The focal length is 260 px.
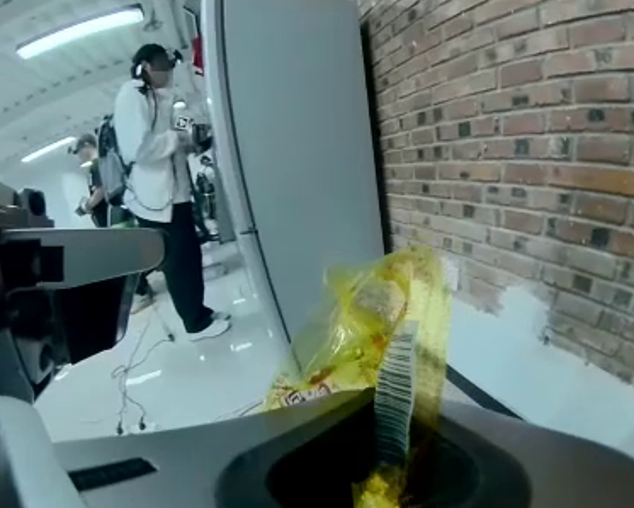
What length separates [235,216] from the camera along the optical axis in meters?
0.845

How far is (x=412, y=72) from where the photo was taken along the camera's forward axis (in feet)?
2.300

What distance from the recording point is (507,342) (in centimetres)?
59.9

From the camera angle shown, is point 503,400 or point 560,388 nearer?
point 560,388

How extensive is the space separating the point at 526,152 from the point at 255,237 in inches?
32.36

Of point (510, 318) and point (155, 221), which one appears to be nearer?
point (510, 318)

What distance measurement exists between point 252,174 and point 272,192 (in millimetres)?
89

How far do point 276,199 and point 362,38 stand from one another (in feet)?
2.548

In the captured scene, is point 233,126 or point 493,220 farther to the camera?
point 233,126

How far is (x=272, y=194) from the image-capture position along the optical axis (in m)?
0.870

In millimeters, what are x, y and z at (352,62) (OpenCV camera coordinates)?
(97, -714, 829)

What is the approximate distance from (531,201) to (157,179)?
5.030 feet

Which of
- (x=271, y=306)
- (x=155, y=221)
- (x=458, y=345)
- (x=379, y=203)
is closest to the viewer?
(x=458, y=345)

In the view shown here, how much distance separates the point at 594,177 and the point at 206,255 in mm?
3753

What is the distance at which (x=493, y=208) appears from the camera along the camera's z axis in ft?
1.848

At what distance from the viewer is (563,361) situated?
1.400ft

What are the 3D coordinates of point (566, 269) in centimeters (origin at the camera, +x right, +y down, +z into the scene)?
(54.7, 3.2, 39.8)

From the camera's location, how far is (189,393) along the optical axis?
1.117 metres

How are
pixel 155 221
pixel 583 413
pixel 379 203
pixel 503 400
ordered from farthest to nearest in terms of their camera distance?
pixel 155 221, pixel 379 203, pixel 503 400, pixel 583 413

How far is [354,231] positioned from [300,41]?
0.723 meters

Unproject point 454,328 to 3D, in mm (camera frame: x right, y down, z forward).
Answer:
(484, 274, 807)

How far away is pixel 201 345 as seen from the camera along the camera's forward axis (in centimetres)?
149.2

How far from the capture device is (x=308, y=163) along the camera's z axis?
34.77 inches
